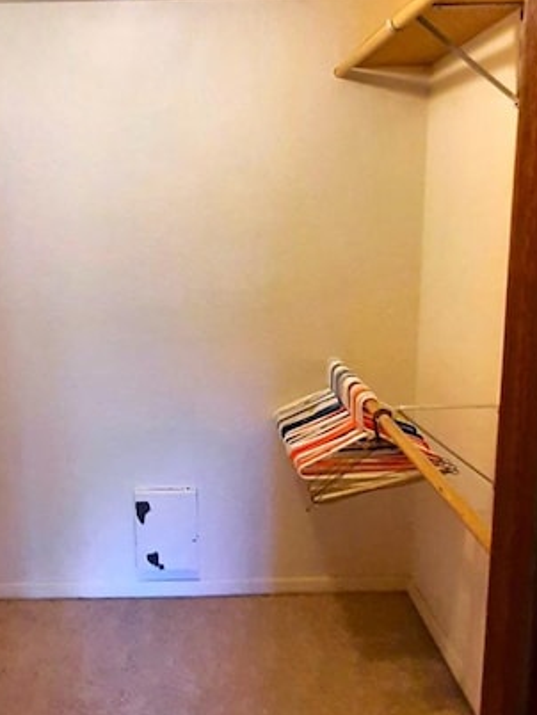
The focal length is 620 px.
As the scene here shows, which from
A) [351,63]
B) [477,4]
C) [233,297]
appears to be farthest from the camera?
[233,297]

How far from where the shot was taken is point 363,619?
8.35 ft

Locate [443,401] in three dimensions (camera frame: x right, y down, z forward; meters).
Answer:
(0.59, 0.13, 2.25)

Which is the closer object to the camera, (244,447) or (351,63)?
(351,63)

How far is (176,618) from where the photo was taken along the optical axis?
2495 mm

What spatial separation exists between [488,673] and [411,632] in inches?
81.0

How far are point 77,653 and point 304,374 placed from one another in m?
1.29

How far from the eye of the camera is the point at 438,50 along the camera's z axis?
2.03m

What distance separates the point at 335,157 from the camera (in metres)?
2.27

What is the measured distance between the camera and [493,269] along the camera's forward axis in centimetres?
185

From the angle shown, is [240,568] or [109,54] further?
[240,568]

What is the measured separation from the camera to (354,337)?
2453mm

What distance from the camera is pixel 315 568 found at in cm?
267

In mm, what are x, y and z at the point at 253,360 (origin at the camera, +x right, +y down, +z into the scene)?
(-71, -8, 2434)

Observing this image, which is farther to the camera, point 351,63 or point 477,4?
point 351,63

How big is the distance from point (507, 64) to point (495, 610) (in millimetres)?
1595

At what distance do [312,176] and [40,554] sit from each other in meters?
1.83

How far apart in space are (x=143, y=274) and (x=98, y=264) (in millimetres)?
172

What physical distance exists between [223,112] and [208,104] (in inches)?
2.4

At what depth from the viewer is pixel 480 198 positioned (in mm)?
1918

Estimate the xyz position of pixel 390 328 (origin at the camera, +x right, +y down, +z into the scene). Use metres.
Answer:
(0.45, -0.13, 2.46)

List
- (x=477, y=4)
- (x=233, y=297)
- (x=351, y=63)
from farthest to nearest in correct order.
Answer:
(x=233, y=297)
(x=351, y=63)
(x=477, y=4)

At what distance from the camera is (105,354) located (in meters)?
2.37
